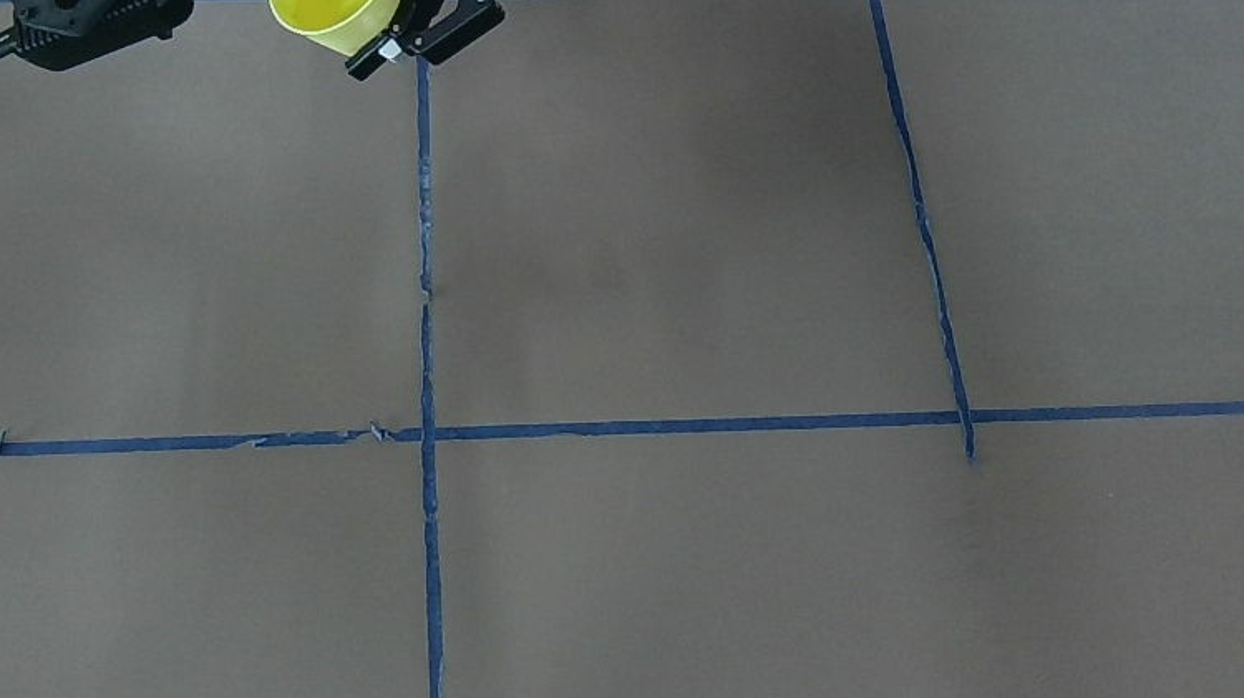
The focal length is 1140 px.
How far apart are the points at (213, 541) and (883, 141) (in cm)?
62.1
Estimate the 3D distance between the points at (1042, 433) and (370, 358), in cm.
50.3
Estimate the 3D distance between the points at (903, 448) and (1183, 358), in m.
0.242
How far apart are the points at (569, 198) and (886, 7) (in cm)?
34.8
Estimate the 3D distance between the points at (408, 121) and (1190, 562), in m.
0.671
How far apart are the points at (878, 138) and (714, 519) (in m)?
0.364
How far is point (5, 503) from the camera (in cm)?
80.3
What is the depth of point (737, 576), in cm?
80.3
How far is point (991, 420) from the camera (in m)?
0.854
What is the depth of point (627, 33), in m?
0.986
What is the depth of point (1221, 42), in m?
1.014
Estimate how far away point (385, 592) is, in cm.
78.7
